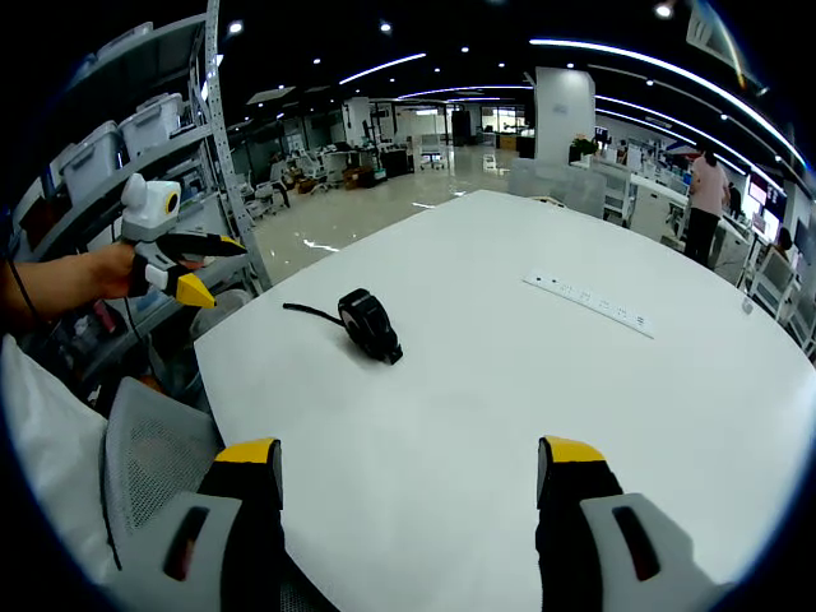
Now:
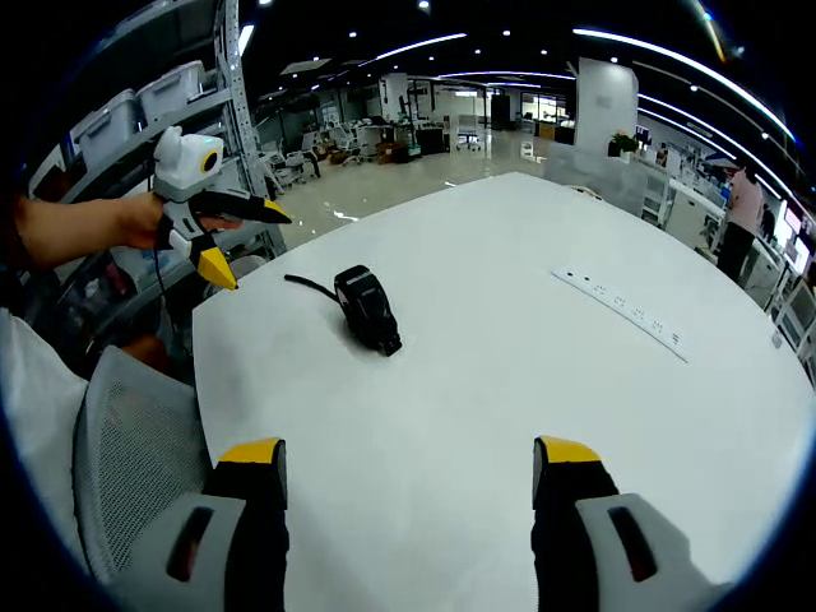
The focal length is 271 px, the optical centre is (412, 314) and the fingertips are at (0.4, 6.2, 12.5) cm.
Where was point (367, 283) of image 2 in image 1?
[370, 304]
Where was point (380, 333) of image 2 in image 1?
[384, 346]
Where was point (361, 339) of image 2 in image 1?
[368, 353]
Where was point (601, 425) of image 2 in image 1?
[592, 418]
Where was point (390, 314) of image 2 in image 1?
[391, 329]
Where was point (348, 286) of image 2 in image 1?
[353, 307]
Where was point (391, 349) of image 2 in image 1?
[395, 358]
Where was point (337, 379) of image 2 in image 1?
[350, 390]
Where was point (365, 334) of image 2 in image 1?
[372, 349]
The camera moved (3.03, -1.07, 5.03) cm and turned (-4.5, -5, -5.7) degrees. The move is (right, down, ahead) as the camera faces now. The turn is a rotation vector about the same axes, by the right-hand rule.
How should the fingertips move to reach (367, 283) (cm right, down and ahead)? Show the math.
Same point in image 1: (370, 304)
Lens distortion: small
Corrected for the turn = (370, 304) rotated by (4.5, 5, 5.7) degrees = (396, 280)
Parallax in x = 396 - 367 = 29 px
Pixels from centre = 396 - 412 = -16 px
Depth = (focal length × move right - pixels from centre × move ahead) / parallax = (271 × 3.03 - (-16) × 5.03) / 29 = (821.13 - (-80.48)) / 29 = 901.61 / 29 = 31.1 cm
Right of the camera = (x - centre x) × depth / focal length = (367 - 412) × 31.1 / 271 = -5.2 cm
Down from the camera = (y - centre y) × depth / focal length = (283 - 314) × 31.1 / 271 = -3.6 cm
Offset = (right, down, depth) - fingertips = (-5.2, -3.6, 31.1) - (0.4, 6.2, 12.5) = (-5.6, -9.8, 18.6) cm
Would closing now pinch that exact spot? no
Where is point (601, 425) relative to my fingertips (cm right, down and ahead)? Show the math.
Same point in image 1: (592, 418)
Lens distortion: too large to triangulate
Depth by eye ≈ 22.5 cm
Right of the camera ≈ 20.6 cm
Down from the camera ≈ 12.1 cm
Offset = (right, down, depth) - fingertips = (20.6, 12.1, 22.5) - (0.4, 6.2, 12.5) = (20.2, 5.9, 10.0) cm
Would closing now pinch that exact spot? no
